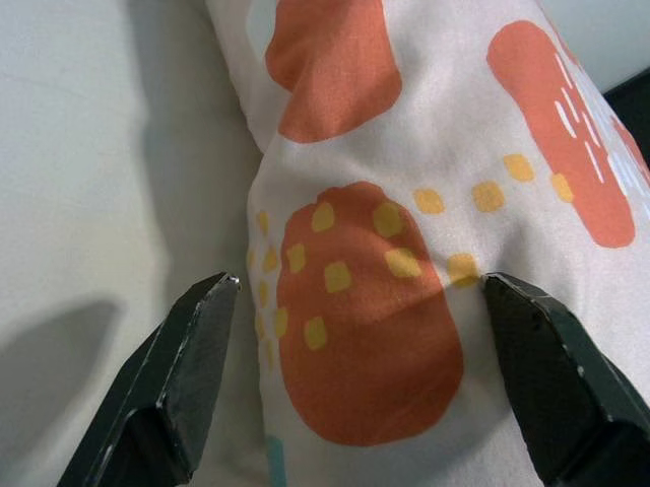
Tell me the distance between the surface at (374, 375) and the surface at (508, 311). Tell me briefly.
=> ~35mm
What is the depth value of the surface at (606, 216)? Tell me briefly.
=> Maybe 129mm.
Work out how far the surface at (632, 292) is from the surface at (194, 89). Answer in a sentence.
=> I'd say 193mm.
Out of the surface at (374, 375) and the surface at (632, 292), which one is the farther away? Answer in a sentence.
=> The surface at (632, 292) lies farther out.
